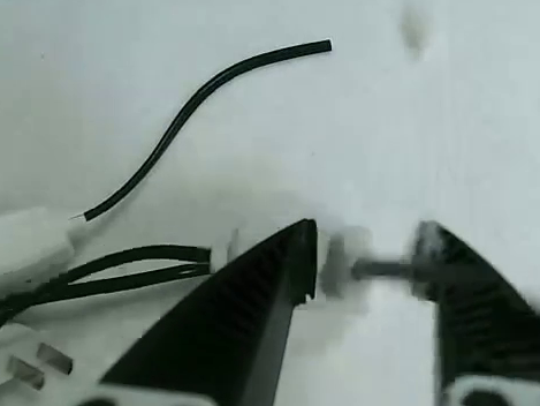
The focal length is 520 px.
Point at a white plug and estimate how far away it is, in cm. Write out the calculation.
Location: (25, 247)
Edge pixels: (18, 211), (36, 283)
Span in pixels = sqrt((36 - 18)^2 + (283 - 211)^2) = 74 px
Actual span ≈ 3.0 cm
Depth = focal length * actual span / span in pixels = 520 * 3.0 / 74 = 21.1 cm
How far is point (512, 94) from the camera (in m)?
0.221
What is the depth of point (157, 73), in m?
0.230
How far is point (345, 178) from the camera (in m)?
0.215
